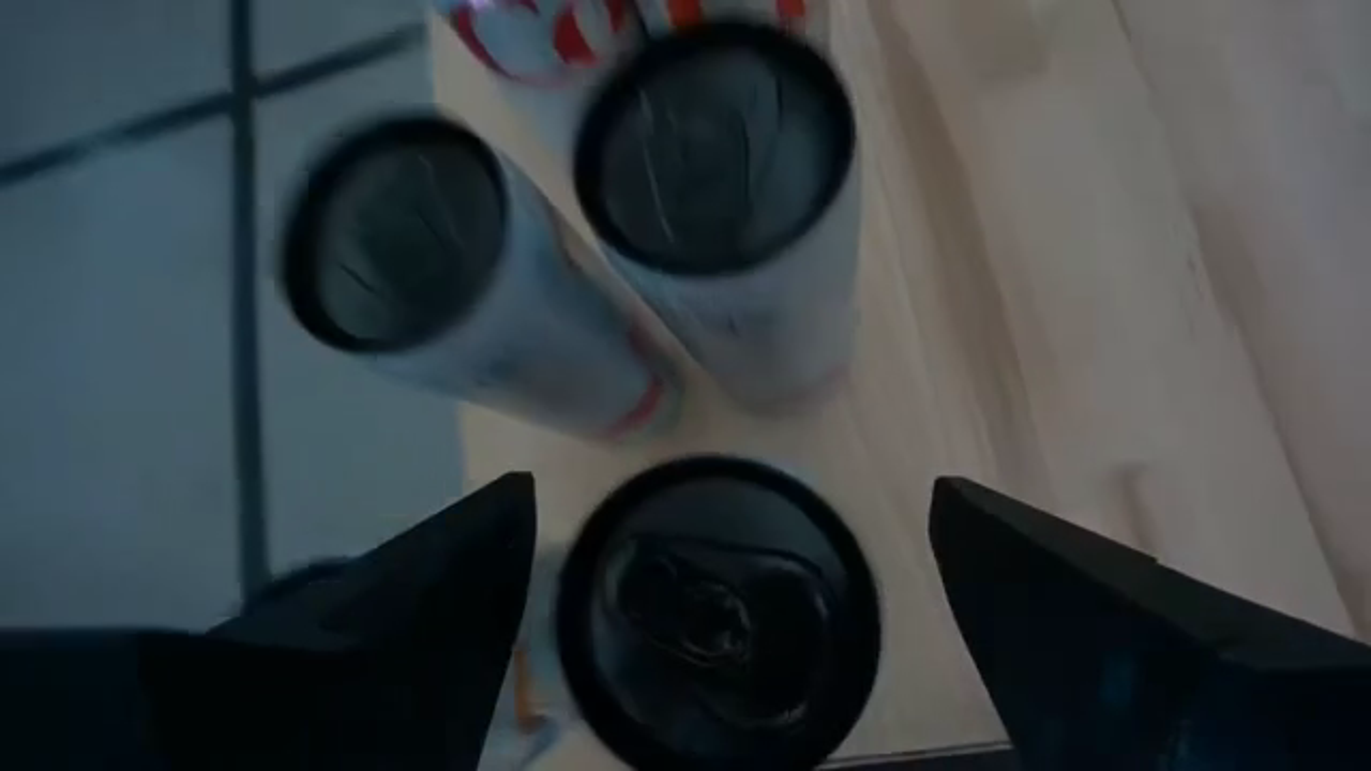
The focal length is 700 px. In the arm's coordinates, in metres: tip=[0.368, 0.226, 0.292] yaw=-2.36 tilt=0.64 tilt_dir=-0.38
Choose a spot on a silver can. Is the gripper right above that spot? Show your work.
Silver can: at (718, 611)
Where the gripper would land: (761, 515)
Error right in the image ≈ -0.008 m
Error up in the image ≈ -0.015 m
Image right, in the arm's axes = (cos(yaw), sin(yaw)) = (cos(-2.36), sin(-2.36)) = (-0.710, -0.704)
Image up, in the arm's axes = (-sin(yaw), cos(yaw)) = (0.704, -0.710)
Move = error right × image right + error up × image up = -0.008 × (-0.710, -0.704) + (-0.015) × (0.704, -0.710) = (-0.005, 0.016) m
Target = tip + move = (0.368, 0.226) + (-0.005, 0.016) = (0.363, 0.242) m
Distance to move = √((-0.005)² + 0.016²) = 0.017 m
Lined up (within 0.02 m)? 0.017 < 0.02, so yes
